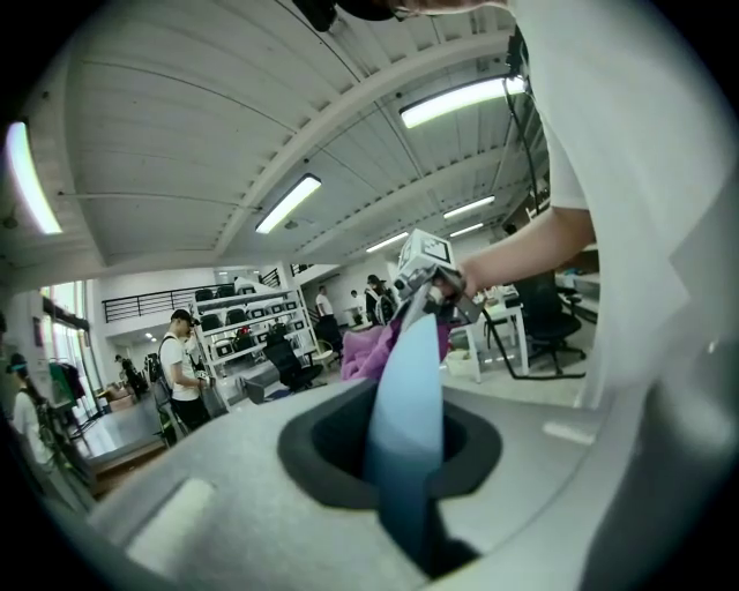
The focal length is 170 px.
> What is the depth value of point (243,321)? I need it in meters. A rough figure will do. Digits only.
2.3
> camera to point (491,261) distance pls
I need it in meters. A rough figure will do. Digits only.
0.3
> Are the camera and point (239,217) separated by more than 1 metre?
yes
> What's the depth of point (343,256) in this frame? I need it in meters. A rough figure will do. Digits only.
4.9
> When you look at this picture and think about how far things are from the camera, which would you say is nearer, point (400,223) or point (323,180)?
point (323,180)
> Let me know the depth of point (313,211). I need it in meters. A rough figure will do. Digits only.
2.7
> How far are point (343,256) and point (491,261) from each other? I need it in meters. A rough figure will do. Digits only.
4.9
